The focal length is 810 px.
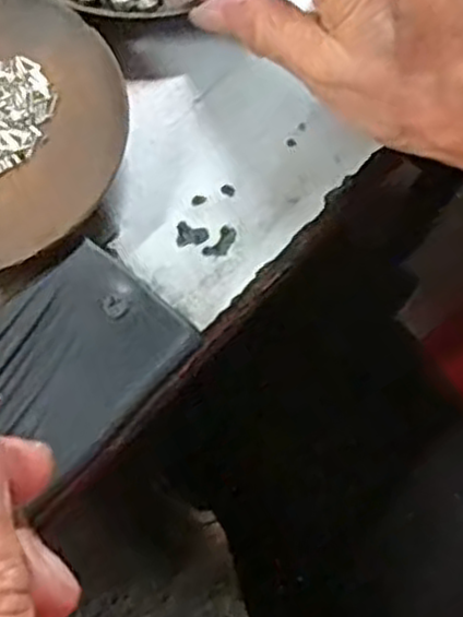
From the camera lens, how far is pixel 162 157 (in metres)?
0.267

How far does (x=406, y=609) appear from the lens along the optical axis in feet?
1.421

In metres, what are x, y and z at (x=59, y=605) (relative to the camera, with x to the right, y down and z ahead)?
(-0.035, 0.059, 0.172)

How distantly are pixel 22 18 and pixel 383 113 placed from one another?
127 millimetres

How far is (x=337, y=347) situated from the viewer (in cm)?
45.3

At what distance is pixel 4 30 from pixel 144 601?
0.699 meters

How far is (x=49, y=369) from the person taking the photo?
22.4 cm

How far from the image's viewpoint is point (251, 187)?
0.266 metres

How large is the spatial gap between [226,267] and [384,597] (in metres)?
0.248

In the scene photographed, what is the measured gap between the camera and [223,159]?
0.885ft

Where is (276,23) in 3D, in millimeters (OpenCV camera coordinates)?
(15, -90, 248)

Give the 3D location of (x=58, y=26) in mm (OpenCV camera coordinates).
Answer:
(-59, -97, 264)

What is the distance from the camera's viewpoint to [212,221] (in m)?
0.260

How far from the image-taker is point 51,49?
0.863 ft

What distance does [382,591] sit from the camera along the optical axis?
439 millimetres
